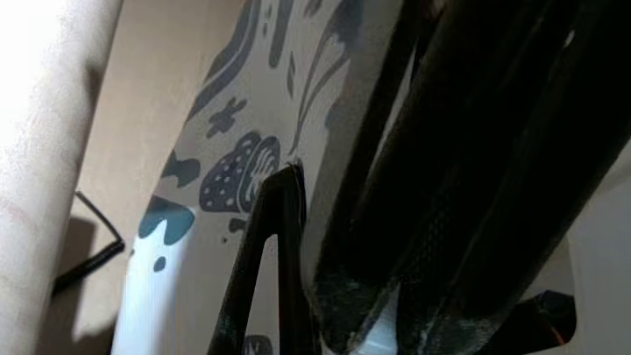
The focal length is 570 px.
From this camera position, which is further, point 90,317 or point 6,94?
point 90,317

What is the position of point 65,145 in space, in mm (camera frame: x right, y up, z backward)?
(-94, 12, -206)

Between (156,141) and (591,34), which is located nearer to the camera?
(591,34)

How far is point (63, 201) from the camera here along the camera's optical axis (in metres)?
0.205

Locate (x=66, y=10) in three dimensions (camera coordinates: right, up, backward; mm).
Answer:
(-98, 66, -218)

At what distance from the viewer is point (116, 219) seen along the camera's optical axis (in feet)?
3.230

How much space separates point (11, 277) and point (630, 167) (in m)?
0.256

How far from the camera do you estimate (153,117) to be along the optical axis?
111.0cm

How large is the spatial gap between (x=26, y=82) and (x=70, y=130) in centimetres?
2.3

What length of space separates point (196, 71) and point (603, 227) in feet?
3.397

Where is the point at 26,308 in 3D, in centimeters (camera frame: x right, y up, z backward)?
(-9.8, -4.5, -18.3)

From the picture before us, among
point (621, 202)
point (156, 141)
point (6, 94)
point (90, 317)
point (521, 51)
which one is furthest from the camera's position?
point (156, 141)

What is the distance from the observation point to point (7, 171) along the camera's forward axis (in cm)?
18.7

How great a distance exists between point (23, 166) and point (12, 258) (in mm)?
33

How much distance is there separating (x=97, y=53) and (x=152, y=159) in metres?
0.866

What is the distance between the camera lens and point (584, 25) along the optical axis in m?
0.071

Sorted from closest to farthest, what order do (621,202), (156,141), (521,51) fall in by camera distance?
(521,51) < (621,202) < (156,141)

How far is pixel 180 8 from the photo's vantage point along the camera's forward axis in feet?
4.104

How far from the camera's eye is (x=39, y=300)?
0.189m

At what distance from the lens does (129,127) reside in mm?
1076

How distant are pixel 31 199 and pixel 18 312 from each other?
0.128 feet

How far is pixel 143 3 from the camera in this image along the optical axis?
121.2 centimetres
